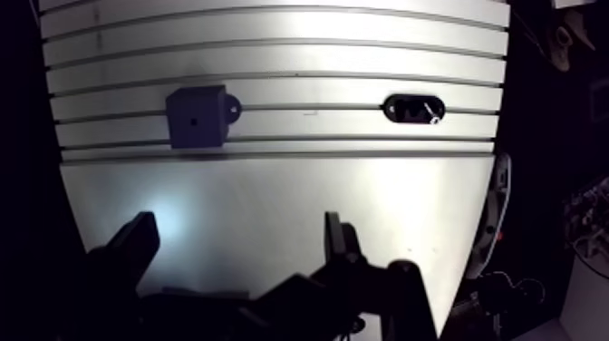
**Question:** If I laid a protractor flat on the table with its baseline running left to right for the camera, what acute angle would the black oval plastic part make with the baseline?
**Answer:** About 4 deg.

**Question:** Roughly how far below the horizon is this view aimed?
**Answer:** About 68 deg.

